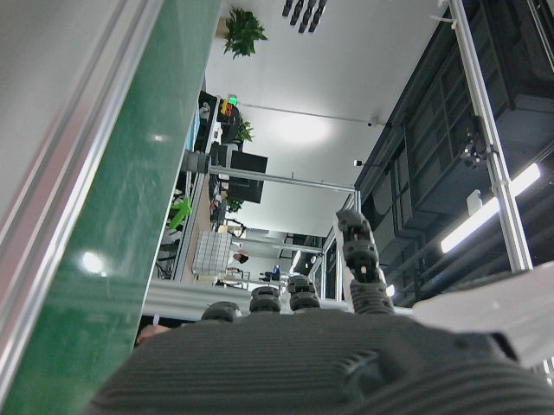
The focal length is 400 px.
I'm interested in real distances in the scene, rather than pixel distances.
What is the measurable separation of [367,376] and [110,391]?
0.06m

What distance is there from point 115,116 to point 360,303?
0.26m

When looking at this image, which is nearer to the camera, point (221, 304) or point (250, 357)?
point (250, 357)

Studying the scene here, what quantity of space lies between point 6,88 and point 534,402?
2.000 ft

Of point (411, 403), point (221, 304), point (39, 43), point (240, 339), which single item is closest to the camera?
point (411, 403)

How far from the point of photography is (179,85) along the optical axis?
1.935ft

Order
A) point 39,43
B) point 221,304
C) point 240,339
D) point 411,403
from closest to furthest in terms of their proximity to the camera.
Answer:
point 411,403 < point 240,339 < point 221,304 < point 39,43

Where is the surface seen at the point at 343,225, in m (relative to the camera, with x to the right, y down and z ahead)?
(0.036, 0.008, 0.225)

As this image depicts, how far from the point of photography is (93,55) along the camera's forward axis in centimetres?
35.3

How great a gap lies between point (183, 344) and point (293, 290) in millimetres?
141

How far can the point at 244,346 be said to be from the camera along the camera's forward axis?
10.3cm

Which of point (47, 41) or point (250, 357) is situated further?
point (47, 41)

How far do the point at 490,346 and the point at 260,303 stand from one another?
0.487 ft

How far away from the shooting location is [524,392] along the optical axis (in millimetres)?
85

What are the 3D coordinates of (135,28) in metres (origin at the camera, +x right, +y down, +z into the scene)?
(-0.134, -0.172, 0.377)

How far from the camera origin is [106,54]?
35.2 centimetres

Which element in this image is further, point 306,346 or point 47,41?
point 47,41

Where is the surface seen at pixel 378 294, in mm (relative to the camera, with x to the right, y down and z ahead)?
(47, 40, 190)

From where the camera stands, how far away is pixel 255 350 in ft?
0.33

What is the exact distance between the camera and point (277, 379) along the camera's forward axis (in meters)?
0.09

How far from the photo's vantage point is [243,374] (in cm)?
9.5

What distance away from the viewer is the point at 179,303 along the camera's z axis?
0.77 meters

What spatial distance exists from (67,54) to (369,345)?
2.316 feet
